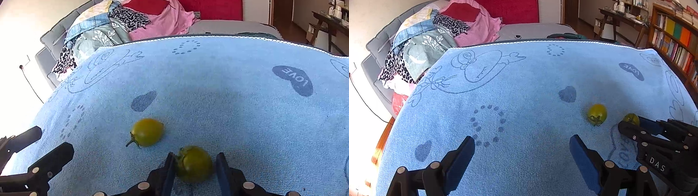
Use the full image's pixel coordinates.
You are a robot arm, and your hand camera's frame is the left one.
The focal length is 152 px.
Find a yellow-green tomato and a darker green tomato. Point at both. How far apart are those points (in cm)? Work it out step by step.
Yellow-green tomato: at (147, 132), depth ≈ 13.5 cm
Darker green tomato: at (195, 165), depth ≈ 10.6 cm
Difference across the image ≈ 4.9 cm
Depth difference = 13.5 − 10.6 = 2.9 cm
Total distance = √(difference across the image² + depth difference²) = √(4.9² + 2.9²) = 5.7 cm
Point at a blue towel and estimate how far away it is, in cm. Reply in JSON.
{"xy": [246, 115], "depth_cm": 15.5}
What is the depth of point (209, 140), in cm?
14.4
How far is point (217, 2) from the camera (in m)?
2.125
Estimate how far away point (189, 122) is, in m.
0.160
